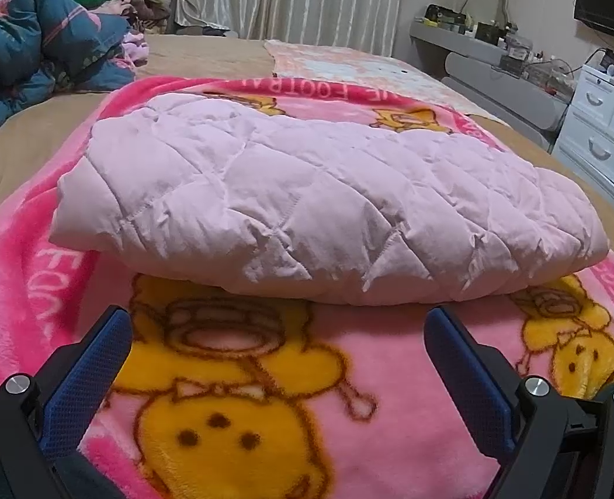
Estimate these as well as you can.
From the viewpoint of this photo, pixel (365, 213) is 270mm away.
Between pixel (118, 471) and pixel (412, 430), the nearer to the camera turns out to be pixel (118, 471).
Along the camera's viewing axis, pixel (516, 97) is 1637mm out.
With pixel (276, 410) set to zero depth, pixel (519, 58) sits at 1614mm.
The camera is separated from pixel (204, 308) by 285mm.
